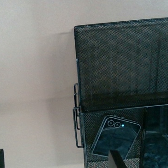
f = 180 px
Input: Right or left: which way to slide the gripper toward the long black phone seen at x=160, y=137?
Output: right
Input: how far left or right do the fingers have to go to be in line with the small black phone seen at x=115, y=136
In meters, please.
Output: right 0.099 meters
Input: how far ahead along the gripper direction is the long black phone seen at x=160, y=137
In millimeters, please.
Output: ~172 millimeters
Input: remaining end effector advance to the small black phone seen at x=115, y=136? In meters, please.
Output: ~0.173 meters
